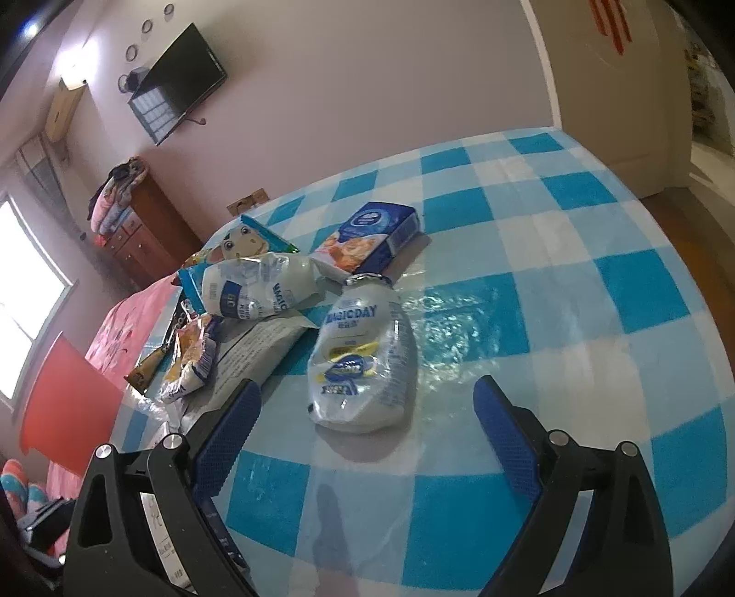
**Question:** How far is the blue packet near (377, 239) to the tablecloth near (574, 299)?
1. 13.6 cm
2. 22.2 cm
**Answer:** 1

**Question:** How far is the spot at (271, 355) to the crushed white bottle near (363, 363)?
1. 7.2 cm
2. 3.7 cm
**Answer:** 1

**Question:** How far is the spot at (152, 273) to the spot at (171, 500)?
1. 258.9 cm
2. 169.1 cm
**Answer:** 1

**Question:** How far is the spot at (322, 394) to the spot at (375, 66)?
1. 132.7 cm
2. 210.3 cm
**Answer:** 1

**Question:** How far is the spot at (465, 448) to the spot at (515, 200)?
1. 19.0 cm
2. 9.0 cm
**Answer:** 1

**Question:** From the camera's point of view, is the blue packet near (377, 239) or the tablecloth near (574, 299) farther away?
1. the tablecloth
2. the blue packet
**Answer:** 2

